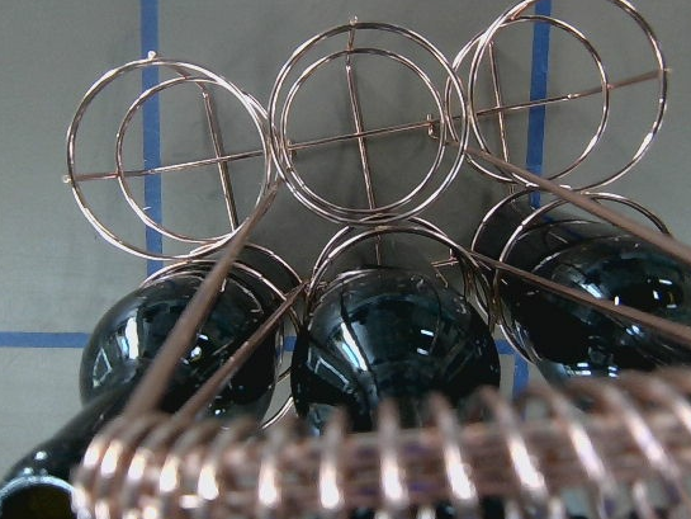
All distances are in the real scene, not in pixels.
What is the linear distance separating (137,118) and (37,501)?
0.277 m

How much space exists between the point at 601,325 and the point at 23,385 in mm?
358

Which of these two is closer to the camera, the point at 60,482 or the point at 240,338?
the point at 60,482

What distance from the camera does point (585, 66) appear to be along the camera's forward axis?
1.151ft

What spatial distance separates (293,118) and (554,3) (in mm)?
173

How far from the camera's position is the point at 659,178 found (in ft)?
1.188

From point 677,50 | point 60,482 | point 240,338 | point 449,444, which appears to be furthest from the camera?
point 677,50

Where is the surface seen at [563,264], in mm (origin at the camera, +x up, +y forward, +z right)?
(-2, 226, 85)

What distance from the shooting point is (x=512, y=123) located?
357 millimetres

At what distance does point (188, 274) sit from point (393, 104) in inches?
7.22

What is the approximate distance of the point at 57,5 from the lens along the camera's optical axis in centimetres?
34.7

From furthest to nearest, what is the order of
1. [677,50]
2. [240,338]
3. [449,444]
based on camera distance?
[677,50] → [240,338] → [449,444]

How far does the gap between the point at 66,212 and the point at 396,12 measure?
0.237 m

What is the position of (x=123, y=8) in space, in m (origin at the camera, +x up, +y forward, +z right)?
(0.149, 0.347, -0.132)

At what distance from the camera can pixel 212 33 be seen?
0.349 meters

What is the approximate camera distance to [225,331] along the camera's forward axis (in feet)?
0.692

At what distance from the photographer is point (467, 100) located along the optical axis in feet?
1.127

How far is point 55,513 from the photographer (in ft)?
0.417

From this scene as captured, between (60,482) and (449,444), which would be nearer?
(449,444)

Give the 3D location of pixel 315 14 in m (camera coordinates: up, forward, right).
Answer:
(0.147, 0.347, -0.018)

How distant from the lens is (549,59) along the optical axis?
1.150ft

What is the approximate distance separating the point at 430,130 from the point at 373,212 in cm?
6.1

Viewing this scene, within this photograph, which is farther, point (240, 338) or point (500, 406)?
point (240, 338)
